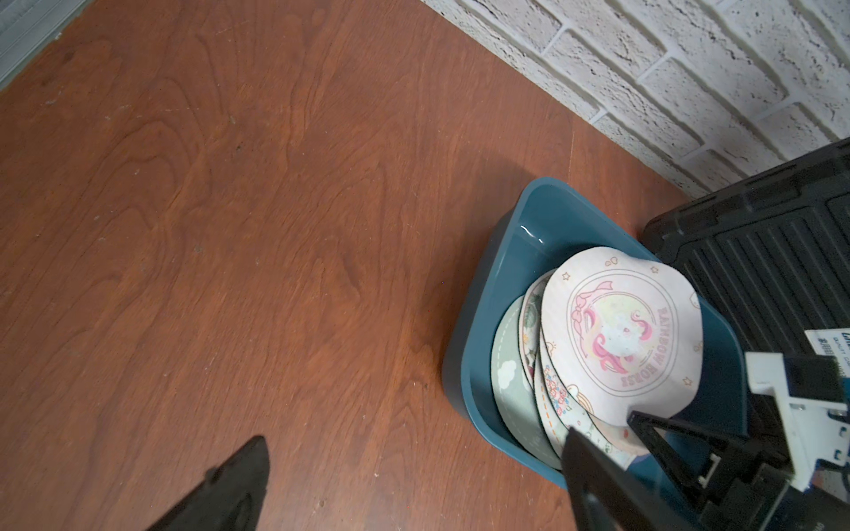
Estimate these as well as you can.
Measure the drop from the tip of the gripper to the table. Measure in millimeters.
174 mm.
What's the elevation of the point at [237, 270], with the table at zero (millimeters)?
0 mm.
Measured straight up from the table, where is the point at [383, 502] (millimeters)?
0 mm.
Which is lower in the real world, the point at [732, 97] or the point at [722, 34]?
The point at [732, 97].
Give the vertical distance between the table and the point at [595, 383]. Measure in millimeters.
31 mm.
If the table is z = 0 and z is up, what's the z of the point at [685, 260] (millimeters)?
46 mm.
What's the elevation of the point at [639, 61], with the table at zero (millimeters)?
84 mm.
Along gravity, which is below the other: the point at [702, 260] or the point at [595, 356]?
The point at [595, 356].
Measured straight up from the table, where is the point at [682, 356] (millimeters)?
59 mm.
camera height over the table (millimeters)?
272 mm.
